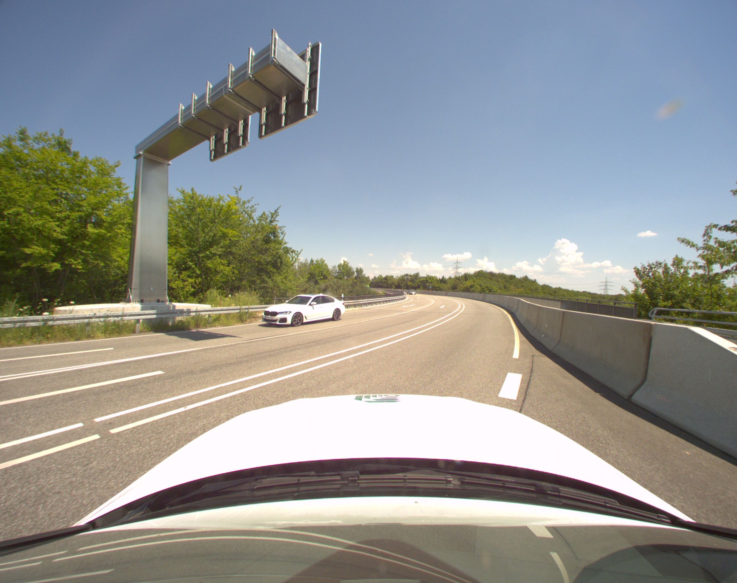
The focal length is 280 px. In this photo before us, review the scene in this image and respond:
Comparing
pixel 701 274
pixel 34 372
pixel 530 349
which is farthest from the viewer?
pixel 701 274

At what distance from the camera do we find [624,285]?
1598cm

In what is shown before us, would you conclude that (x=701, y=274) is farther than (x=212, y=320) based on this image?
No

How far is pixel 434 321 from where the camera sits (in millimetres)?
15464

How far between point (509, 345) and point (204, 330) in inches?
467

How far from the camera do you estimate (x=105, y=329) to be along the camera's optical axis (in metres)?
9.87

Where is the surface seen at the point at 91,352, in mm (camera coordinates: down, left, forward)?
(1679, 7649, 7473)

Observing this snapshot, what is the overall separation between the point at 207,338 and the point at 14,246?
8.45 metres

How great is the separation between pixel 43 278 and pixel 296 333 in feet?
35.8

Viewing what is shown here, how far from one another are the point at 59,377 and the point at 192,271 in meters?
14.6

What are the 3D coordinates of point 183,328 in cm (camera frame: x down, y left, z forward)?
(166, 836, 1210)

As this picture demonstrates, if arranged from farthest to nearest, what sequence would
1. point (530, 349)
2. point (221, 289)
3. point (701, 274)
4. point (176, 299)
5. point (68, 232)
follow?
point (221, 289) → point (176, 299) → point (68, 232) → point (701, 274) → point (530, 349)

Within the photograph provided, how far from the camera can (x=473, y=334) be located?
10.7 m

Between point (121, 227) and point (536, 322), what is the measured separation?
58.3 ft

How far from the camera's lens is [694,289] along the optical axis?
35.5 ft

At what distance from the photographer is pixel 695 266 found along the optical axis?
883 centimetres

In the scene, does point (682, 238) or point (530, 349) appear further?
point (682, 238)

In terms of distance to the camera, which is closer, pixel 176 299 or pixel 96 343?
pixel 96 343

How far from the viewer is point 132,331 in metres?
10.6

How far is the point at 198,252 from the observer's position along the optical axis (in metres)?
17.9

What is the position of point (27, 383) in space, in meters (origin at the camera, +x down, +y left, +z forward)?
(1.62, 6.09, 4.86)

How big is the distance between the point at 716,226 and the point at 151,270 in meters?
19.8

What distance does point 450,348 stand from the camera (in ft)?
26.4
